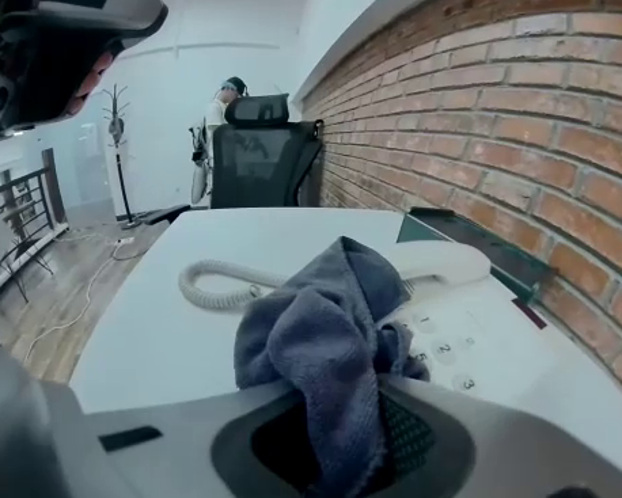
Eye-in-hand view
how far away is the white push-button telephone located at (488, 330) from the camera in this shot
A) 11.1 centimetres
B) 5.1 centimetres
A
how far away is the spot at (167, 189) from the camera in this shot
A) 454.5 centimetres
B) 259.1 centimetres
B
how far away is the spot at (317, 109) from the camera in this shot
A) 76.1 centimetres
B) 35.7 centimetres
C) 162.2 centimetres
C
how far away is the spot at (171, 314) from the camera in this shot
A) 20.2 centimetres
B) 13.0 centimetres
A
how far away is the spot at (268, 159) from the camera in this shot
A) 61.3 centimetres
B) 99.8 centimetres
B
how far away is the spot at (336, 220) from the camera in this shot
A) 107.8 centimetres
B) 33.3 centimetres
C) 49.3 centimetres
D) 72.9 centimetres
C
